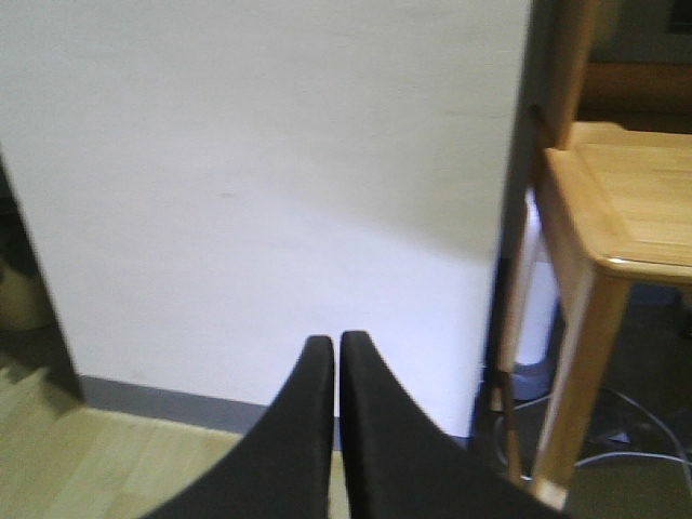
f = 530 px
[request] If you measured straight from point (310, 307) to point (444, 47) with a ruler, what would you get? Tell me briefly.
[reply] About 51.1cm.
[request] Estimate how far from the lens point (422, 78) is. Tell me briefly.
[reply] Estimated at 75.2cm.
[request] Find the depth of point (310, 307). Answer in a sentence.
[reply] It's roughly 99.7cm from the lens.
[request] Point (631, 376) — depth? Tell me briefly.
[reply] Looks like 140.4cm.
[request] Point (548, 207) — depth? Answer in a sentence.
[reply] That's 76.5cm.
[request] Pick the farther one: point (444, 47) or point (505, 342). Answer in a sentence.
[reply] Point (505, 342) is further away.
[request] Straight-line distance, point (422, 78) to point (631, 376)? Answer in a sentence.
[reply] The distance is about 108.8cm.
